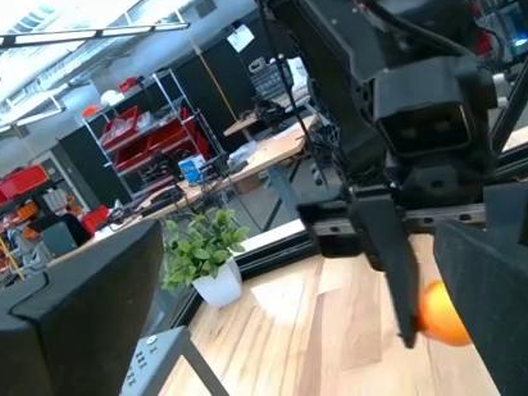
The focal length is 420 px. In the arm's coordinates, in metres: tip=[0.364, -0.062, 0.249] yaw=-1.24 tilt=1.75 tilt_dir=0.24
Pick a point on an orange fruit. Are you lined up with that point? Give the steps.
Orange fruit: at (441, 324)
Where the gripper would land if it went straight down: below the picture
Error right in the picture ≈ 0.036 m
Error up in the picture ≈ 0.064 m
Picture right, in the arm's axes = (cos(yaw), sin(yaw)) = (cos(-1.24), sin(-1.24)) = (0.325, -0.946)
Picture up, in the arm's axes = (-sin(yaw), cos(yaw)) = (0.946, 0.325)
Move = error right × picture right + error up × picture up = 0.036 × (0.325, -0.946) + 0.064 × (0.946, 0.325) = (0.072, -0.013) m
Goal = tip + move = (0.364, -0.062) + (0.072, -0.013) = (0.436, -0.075) m
Distance to move = √(0.072² + (-0.013)²) = 0.073 m
Lined up (within 0.02 m)? 0.073 ≥ 0.02, so no
